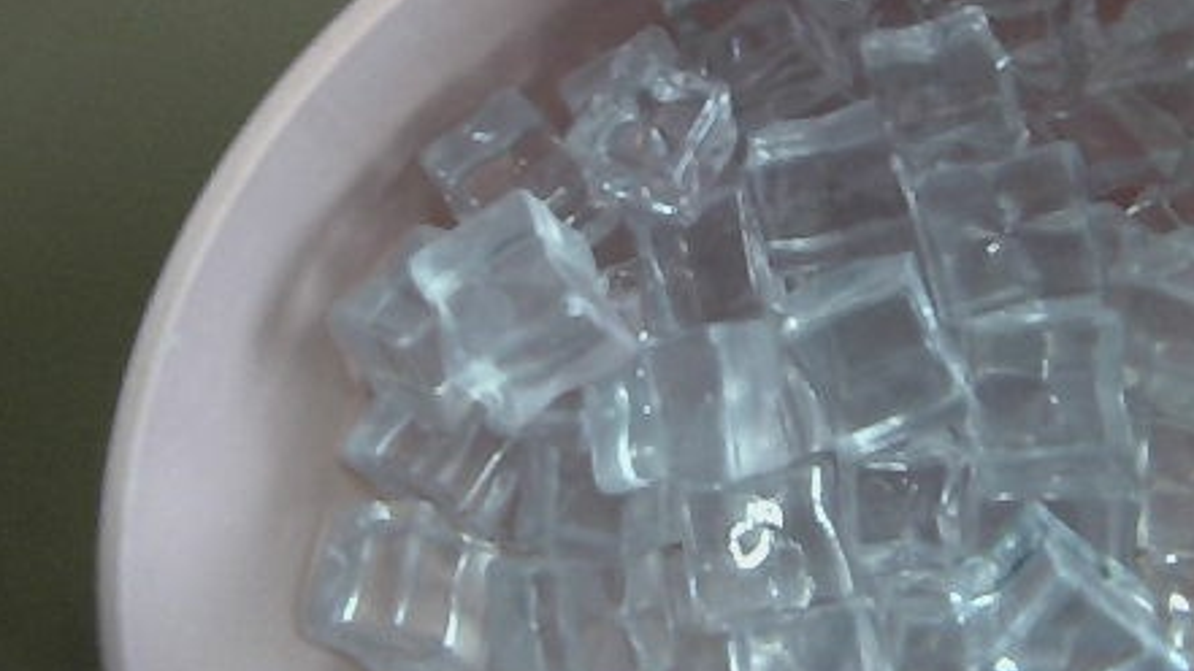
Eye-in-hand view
To fit around the ice at (513, 288), the fingers should spread 2.5 centimetres.
